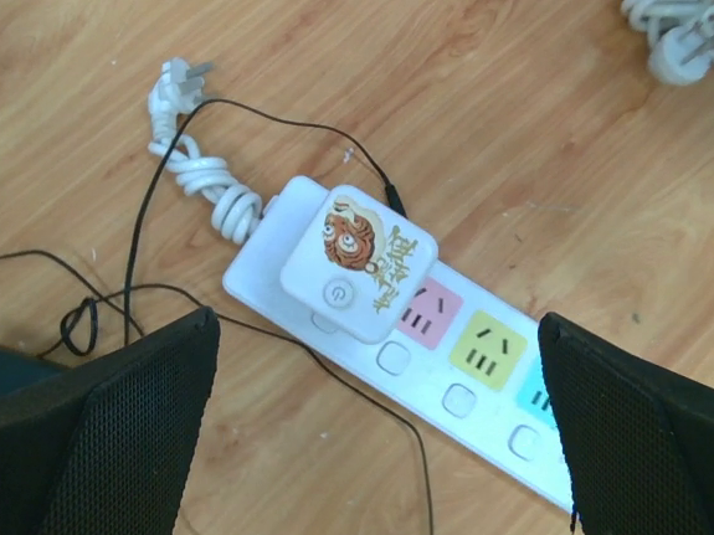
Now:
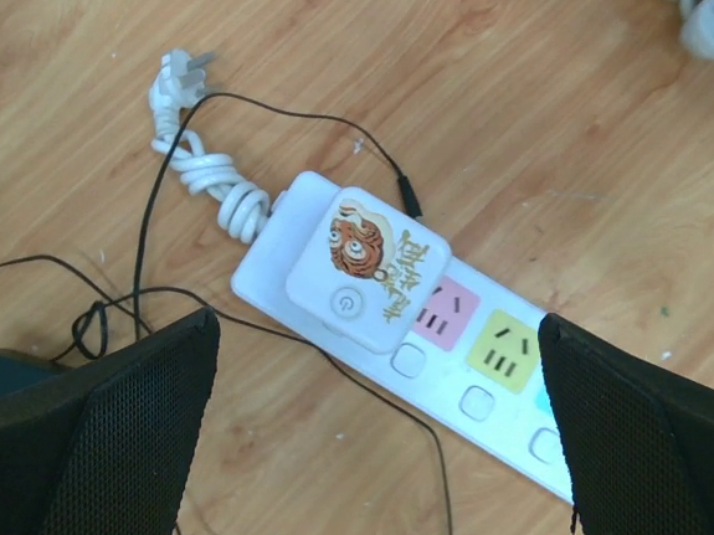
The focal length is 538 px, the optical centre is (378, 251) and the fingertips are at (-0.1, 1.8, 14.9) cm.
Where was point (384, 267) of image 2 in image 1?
[375, 261]
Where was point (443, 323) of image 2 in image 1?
[428, 322]
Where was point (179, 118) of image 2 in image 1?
[176, 123]
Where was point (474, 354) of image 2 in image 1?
[457, 353]
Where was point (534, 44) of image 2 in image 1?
[515, 66]
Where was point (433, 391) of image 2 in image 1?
[417, 388]
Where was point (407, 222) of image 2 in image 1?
[397, 219]
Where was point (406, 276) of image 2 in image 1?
[396, 269]
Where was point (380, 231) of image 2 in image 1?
[372, 226]
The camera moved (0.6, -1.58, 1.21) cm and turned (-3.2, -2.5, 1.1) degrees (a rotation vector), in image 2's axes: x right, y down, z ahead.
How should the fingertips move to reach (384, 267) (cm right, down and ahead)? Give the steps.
Match in image 1: (375, 261)
Lens distortion: small
Corrected for the turn = (375, 261) rotated by (3.2, 2.5, -1.1) degrees = (398, 231)
Parallax in y = 231 - 267 = -36 px
Pixels from centre = 231 - 251 = -20 px
Depth = (focal length * move down - pixels from centre * move ahead) / parallax = (538 * (-1.58) - (-20) * 1.21) / (-36) = (-850.04 - (-24.2)) / (-36) = -825.84 / (-36) = 22.9 cm
Right of the camera = (x - centre x) * depth / focal length = (384 - 378) * 22.9 / 538 = 0.3 cm
Down from the camera = (y - centre y) * depth / focal length = (267 - 251) * 22.9 / 538 = 0.7 cm
Offset = (right, down, depth) - fingertips = (0.3, 0.7, 22.9) - (-0.1, 1.8, 14.9) = (0.4, -1.1, 8.0) cm
Between the fingers? no
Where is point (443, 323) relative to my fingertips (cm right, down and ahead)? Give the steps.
Match in image 1: (428, 322)
Lens distortion: small
Corrected for the turn = (428, 322) rotated by (3.2, 2.5, -1.1) degrees = (453, 291)
Parallax in y = 291 - 323 = -32 px
Pixels from centre = 291 - 251 = 40 px
Depth = (focal length * move down - pixels from centre * move ahead) / parallax = (538 * (-1.58) - 40 * 1.21) / (-32) = (-850.04 - 48.4) / (-32) = -898.44 / (-32) = 28.1 cm
Right of the camera = (x - centre x) * depth / focal length = (443 - 378) * 28.1 / 538 = 3.4 cm
Down from the camera = (y - centre y) * depth / focal length = (323 - 251) * 28.1 / 538 = 3.8 cm
Offset = (right, down, depth) - fingertips = (3.4, 3.8, 28.1) - (-0.1, 1.8, 14.9) = (3.5, 2.0, 13.2) cm
Between the fingers? no
